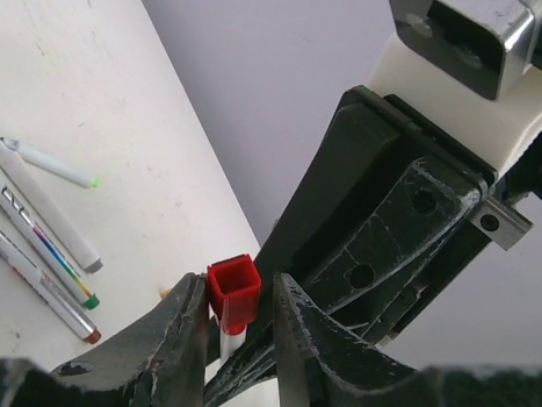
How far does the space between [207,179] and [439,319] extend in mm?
376

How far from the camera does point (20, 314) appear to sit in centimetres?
23.5

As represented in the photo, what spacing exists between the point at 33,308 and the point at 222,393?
141 millimetres

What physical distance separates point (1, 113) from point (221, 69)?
413mm

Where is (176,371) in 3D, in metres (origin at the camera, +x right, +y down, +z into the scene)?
(-0.017, 0.030, 0.079)

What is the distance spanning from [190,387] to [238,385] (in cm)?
8.1

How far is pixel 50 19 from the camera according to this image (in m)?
0.40

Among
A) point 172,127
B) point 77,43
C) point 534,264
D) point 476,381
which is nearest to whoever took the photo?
point 476,381

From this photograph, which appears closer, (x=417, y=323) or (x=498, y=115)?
(x=498, y=115)

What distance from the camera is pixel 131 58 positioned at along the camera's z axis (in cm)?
52.6

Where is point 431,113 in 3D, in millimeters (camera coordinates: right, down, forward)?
(54, -31, 161)

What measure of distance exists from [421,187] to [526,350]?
23.40 inches

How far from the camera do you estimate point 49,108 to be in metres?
0.34

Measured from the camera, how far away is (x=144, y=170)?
1.429 ft

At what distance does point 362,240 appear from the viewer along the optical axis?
6.23 inches

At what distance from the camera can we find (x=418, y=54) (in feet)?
0.51

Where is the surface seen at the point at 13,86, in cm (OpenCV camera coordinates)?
(-18.3, -8.3, 31.4)

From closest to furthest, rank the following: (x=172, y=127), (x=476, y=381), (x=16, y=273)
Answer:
(x=476, y=381) < (x=16, y=273) < (x=172, y=127)

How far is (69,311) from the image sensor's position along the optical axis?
25.9cm

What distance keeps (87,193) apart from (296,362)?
0.30 metres

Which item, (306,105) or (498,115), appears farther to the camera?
(306,105)

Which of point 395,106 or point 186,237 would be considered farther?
point 186,237

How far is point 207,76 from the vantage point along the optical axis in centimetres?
67.3
